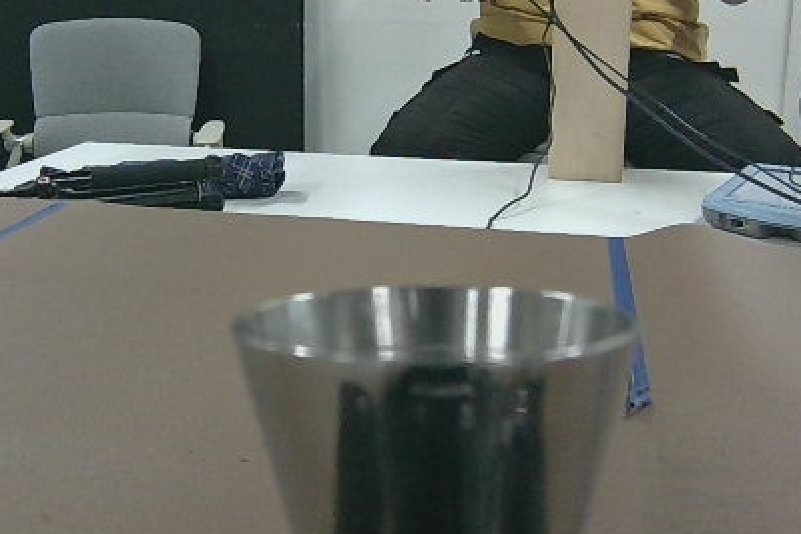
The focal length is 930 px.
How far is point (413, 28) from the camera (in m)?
2.52
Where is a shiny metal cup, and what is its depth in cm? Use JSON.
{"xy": [373, 439], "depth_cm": 19.6}
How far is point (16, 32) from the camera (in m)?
2.54
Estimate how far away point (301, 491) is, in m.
0.21
